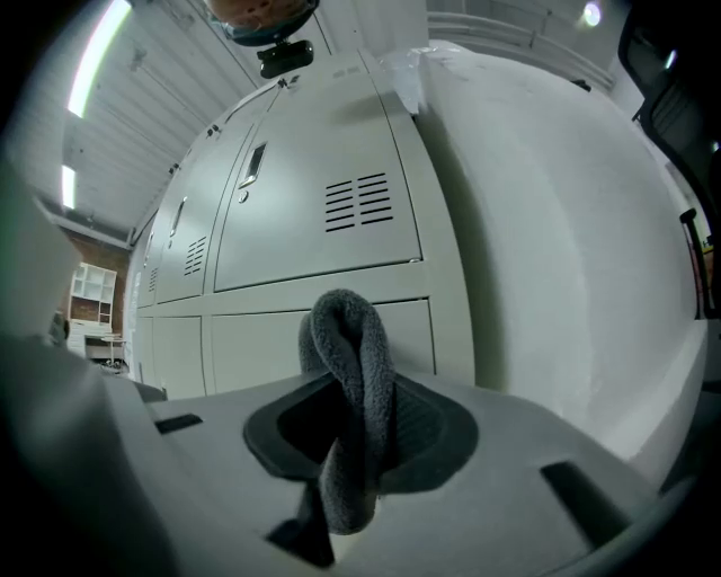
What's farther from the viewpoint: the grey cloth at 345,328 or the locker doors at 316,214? locker doors
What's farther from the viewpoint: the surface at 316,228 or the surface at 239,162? surface at 239,162
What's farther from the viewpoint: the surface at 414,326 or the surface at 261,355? surface at 261,355
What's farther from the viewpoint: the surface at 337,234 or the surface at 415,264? surface at 337,234
